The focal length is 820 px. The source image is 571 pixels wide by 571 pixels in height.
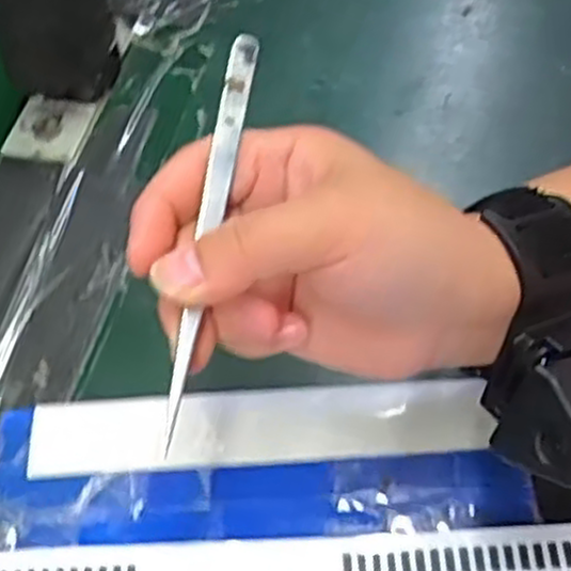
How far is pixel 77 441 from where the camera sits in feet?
1.056

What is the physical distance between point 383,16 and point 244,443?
0.294 meters

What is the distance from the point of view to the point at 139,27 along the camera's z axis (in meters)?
0.485

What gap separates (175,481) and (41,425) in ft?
0.205

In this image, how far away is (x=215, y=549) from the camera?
293 mm

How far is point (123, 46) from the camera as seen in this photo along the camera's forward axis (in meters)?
0.469

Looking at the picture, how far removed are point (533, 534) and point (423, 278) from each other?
0.378 feet

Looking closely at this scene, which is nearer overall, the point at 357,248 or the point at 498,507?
the point at 357,248

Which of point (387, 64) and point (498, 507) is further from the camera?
point (387, 64)

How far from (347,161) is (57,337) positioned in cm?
17.5

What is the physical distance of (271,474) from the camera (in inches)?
12.31

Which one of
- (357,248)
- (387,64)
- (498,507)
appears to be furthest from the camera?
(387,64)

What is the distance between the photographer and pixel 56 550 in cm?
29.0

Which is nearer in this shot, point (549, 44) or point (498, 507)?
point (498, 507)

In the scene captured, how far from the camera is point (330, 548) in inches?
11.48

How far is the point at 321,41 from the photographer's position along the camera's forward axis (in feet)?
1.560

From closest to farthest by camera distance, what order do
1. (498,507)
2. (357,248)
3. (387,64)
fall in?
1. (357,248)
2. (498,507)
3. (387,64)

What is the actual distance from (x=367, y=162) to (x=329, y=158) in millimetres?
13

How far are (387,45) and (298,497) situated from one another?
286 mm

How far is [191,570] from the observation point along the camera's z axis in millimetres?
289

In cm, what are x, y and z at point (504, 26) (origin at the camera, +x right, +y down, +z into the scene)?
(12.4, -14.7, 47.8)

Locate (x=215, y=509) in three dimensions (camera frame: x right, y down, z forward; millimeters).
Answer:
(-27, 85, 303)

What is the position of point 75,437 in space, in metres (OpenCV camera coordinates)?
(-0.085, 0.061, 0.324)
